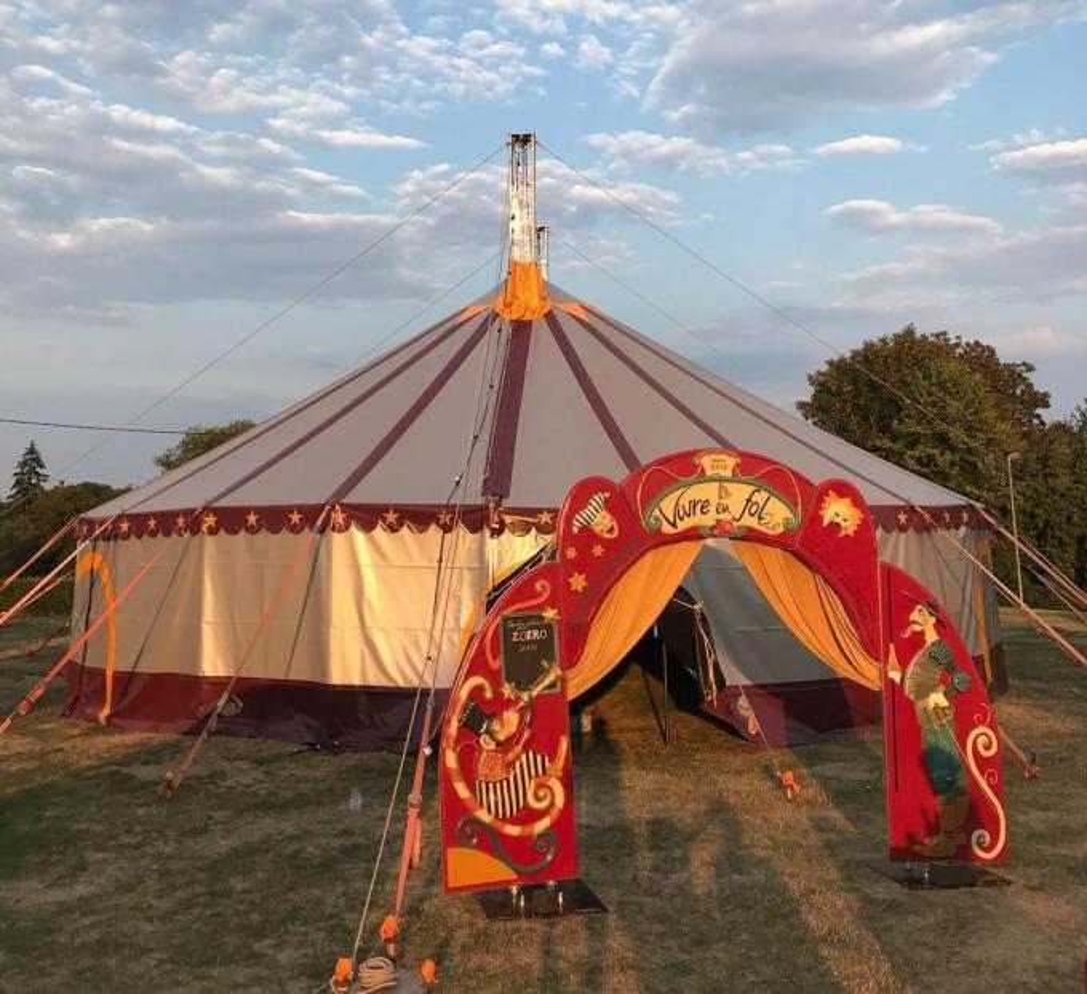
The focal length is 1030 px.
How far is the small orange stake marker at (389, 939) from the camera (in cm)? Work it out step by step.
Edge pixels: (390, 913), (387, 957)
Actual size parallel to the image plane: about 20.2 cm
Size in the image = sqrt((390 - 387)^2 + (957 - 913)^2) = 44 px
Depth = focal length * actual size / size in the image = 1030 * 20.2 / 44 = 472.9 cm
